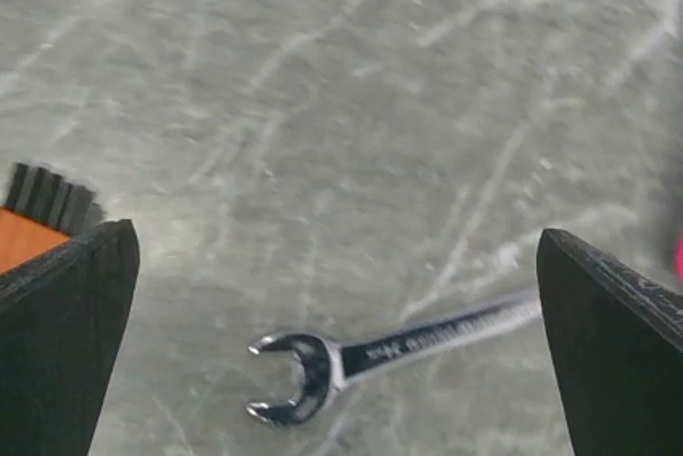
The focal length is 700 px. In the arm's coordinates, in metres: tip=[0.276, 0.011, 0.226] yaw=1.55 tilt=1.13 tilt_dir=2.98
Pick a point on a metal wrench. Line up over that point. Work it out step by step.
Metal wrench: pixel (339, 364)
Where the gripper would land: (226, 281)
Gap right in the picture ≈ 0.059 m
Gap up in the picture ≈ -0.041 m
Picture right, in the arm's axes = (cos(yaw), sin(yaw)) = (cos(1.55), sin(1.55)) = (0.021, 1.000)
Picture up, in the arm's axes = (-sin(yaw), cos(yaw)) = (-1.000, 0.021)
Move = gap right · picture right + gap up · picture up = 0.059 · (0.021, 1.000) + (-0.041) · (-1.000, 0.021) = (0.042, 0.058) m
Goal = tip + move = (0.276, 0.011) + (0.042, 0.058) = (0.318, 0.069) m
Distance to move = √(0.042² + 0.058²) = 0.072 m
Lined up before the move (within 0.02 m)? 0.072 ≥ 0.02, so no
